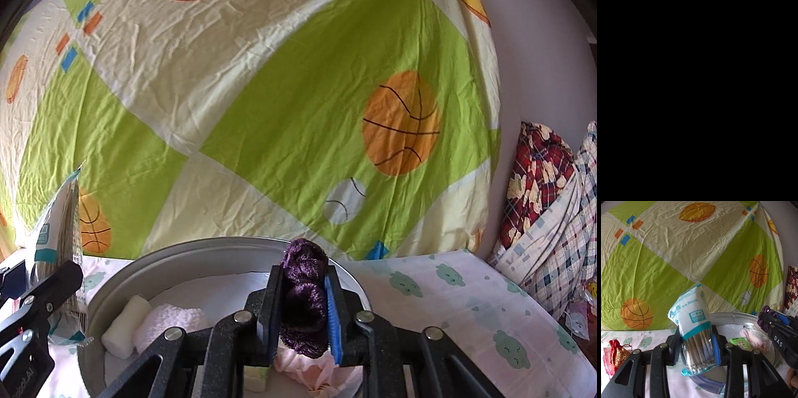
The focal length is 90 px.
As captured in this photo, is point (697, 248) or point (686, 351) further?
point (697, 248)

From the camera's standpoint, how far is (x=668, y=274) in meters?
0.276

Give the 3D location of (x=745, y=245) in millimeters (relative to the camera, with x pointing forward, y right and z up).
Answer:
(317, 199, 234)

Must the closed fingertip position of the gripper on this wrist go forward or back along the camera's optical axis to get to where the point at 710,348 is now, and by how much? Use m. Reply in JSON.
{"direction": "back", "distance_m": 0.039}

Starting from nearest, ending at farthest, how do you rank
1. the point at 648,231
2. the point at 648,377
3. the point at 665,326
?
the point at 648,377 → the point at 648,231 → the point at 665,326

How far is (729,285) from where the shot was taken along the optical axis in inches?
14.11

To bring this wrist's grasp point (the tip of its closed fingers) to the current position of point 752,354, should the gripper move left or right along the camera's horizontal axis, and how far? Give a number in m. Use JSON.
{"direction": "right", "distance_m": 0.050}

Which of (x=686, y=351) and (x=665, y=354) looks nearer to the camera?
(x=665, y=354)

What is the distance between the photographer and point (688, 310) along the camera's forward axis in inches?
4.21

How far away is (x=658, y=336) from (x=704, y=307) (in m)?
0.286

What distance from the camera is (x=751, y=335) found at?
0.758ft

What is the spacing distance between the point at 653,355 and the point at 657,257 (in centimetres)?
28.1

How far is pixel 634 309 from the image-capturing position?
0.278 metres

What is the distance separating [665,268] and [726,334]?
0.986 ft

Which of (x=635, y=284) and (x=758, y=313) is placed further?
(x=758, y=313)

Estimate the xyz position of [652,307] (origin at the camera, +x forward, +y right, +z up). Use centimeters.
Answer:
(30.0, -16.7, -2.8)

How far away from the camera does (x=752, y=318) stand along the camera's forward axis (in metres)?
0.286

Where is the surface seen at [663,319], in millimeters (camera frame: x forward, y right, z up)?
(338, -140, -76)

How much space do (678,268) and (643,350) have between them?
29.2 centimetres

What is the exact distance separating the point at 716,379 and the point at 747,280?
0.375 meters

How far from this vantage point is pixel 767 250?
333mm

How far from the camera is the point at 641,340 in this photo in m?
0.278

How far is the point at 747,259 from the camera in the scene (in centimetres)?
34.0

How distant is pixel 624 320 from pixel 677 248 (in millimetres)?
345

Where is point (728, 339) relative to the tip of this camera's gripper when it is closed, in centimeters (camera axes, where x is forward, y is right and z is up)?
(14.2, 9.9, -8.5)

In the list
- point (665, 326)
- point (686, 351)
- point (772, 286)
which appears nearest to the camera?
point (686, 351)

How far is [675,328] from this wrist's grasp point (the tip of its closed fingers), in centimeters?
25.1
